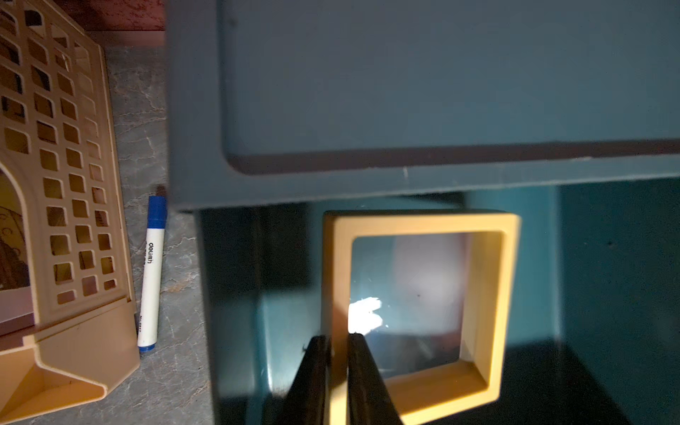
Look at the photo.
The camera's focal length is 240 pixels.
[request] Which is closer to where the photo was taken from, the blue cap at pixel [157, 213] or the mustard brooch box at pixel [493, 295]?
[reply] the mustard brooch box
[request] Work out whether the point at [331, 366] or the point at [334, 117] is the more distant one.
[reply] the point at [331, 366]
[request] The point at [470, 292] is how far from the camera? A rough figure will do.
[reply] approximately 129 mm
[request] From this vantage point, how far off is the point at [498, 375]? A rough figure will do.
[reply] approximately 116 mm
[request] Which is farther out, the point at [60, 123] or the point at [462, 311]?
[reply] the point at [60, 123]
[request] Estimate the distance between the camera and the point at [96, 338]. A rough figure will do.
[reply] approximately 196 mm
